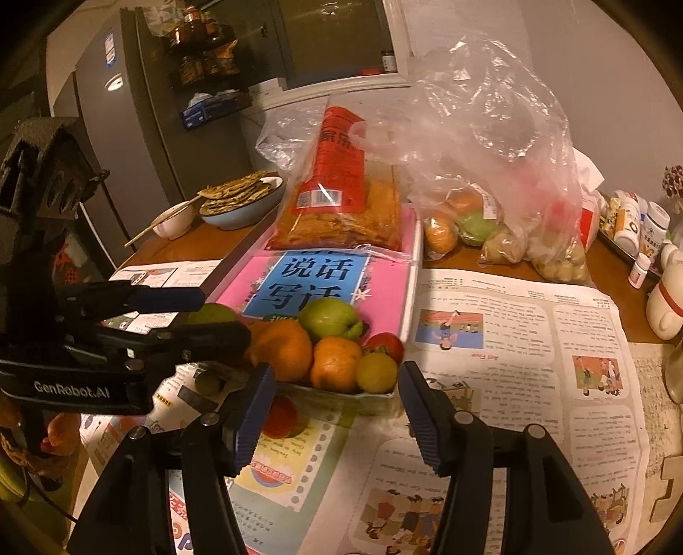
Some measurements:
Give me the depth of the surface at (512, 395).
15.8 cm
Tell me how far into the scene the surface at (410, 390) sits, measured from the camera.
9.9 cm
Give me the direct distance from the surface at (279, 276) to the surface at (263, 148).
30.4 cm
camera-to-surface at (279, 276) minus camera-to-surface at (490, 400)?
14.0 cm
